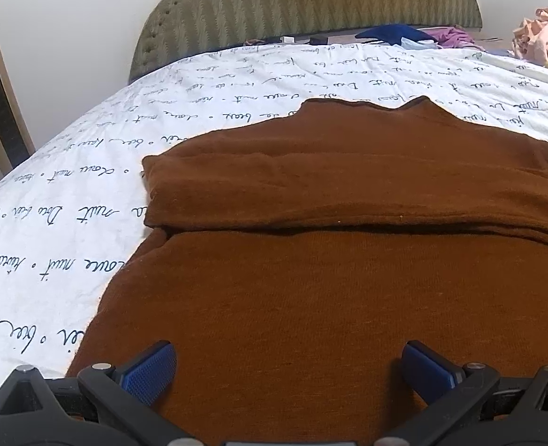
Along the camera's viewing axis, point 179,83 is 0.575 m out.
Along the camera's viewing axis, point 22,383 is 0.073 m out.
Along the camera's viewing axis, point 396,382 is 0.139 m out.
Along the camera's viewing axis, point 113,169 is 0.349 m out.
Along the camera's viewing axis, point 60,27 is 0.885 m out.
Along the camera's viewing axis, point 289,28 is 1.283 m out.
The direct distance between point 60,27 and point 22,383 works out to 1.265 m.
